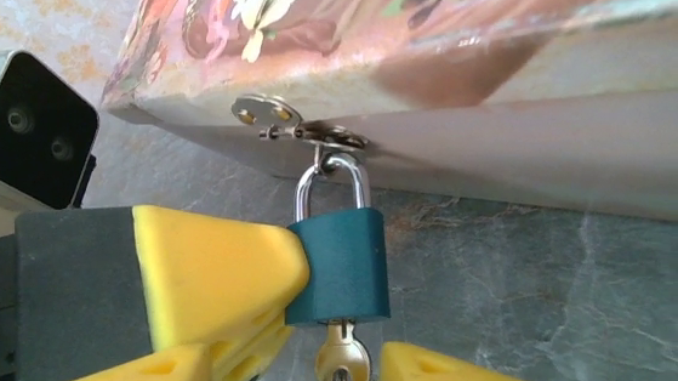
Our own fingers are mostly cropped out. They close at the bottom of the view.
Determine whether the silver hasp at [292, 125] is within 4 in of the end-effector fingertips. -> yes
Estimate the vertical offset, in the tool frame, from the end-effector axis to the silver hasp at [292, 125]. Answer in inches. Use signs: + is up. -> 1.4
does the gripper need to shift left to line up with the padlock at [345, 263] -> no
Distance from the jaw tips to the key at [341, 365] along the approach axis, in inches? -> 0.2
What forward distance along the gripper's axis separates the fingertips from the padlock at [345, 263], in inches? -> 0.8
